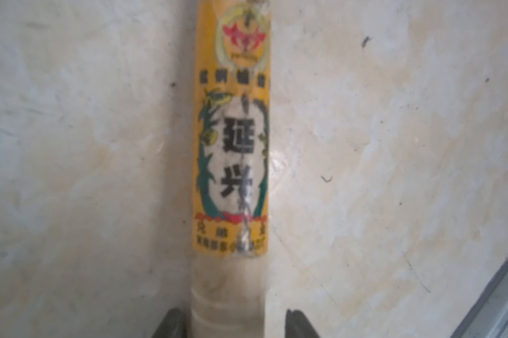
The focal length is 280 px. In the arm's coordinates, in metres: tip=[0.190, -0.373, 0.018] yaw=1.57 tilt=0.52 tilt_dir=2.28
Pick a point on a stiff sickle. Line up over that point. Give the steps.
Stiff sickle: at (231, 139)
Going straight down, the gripper lands at: (228, 319)
Gap right in the picture ≈ -0.005 m
Gap up in the picture ≈ 0.059 m
Picture right, in the arm's axes = (cos(yaw), sin(yaw)) = (cos(1.57), sin(1.57)) = (0.001, 1.000)
Picture up, in the arm's axes = (-sin(yaw), cos(yaw)) = (-1.000, 0.001)
Move = gap right · picture right + gap up · picture up = -0.005 · (0.001, 1.000) + 0.059 · (-1.000, 0.001) = (-0.059, -0.005) m
Target = tip + move = (0.190, -0.373) + (-0.059, -0.005) = (0.131, -0.378) m
Length of the move = √((-0.059)² + (-0.005)²) = 0.059 m
Lined up before moving (within 0.02 m)? 0.059 ≥ 0.02, so no
